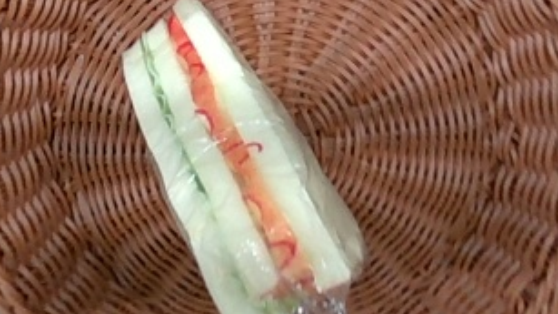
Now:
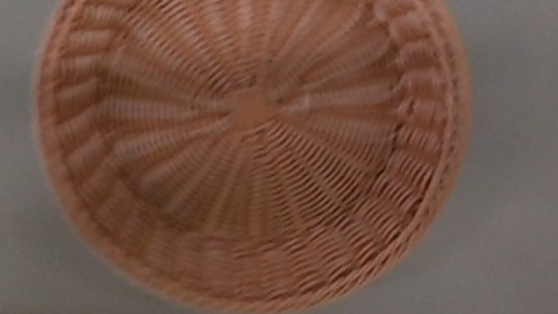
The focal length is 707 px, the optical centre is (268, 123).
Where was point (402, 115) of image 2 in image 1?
[501, 149]
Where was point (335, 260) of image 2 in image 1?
out of view
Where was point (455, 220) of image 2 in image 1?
out of view
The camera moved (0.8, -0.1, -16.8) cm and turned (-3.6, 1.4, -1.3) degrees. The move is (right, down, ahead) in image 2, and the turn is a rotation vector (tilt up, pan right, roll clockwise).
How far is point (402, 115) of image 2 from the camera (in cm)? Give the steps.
In image 1: (501, 149)
Lens distortion: small
Corrected for the turn = (501, 149) rotated by (3.6, -1.4, 1.3) degrees = (482, 110)
Shift in x = 482 - 402 = 80 px
Pixels from centre = 482 - 268 = 214 px
Depth = (focal length * move right - pixels from centre * move ahead) / shift = (707 * 0.8 - 214 * (-16.8)) / 80 = (565.6 - (-3595.2)) / 80 = 4160.8 / 80 = 52.0 cm
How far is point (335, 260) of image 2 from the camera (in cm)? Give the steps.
In image 1: out of view, so can't triangulate
Estimated depth ≈ 52.4 cm
